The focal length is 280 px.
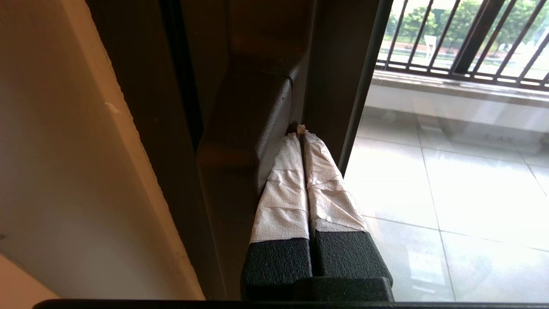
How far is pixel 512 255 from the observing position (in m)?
1.193

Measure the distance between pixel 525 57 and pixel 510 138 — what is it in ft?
1.532

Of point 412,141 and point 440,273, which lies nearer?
point 440,273

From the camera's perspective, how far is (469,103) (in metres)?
1.614

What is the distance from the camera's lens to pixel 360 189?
1.416 metres

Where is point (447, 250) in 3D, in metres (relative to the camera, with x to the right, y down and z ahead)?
(0.754, 0.405, 1.196)

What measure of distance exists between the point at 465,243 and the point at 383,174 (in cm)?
48.3

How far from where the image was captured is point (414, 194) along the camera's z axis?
55.21 inches

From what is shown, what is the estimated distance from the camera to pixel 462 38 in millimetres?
1548

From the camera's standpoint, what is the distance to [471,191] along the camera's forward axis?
142.0cm

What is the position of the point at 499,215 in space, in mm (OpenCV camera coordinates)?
(1087, 279, 1323)

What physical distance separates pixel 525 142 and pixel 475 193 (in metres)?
0.610

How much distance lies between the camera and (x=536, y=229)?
4.192ft

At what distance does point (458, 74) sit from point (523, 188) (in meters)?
0.730

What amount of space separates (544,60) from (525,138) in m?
0.442

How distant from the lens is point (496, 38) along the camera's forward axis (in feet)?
4.952

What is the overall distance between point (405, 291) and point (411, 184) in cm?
57.7

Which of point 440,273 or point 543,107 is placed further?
point 543,107

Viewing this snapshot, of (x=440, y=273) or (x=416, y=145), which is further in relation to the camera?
(x=416, y=145)

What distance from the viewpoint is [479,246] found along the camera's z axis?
1.213 m

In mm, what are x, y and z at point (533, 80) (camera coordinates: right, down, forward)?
(1494, -450, 1583)
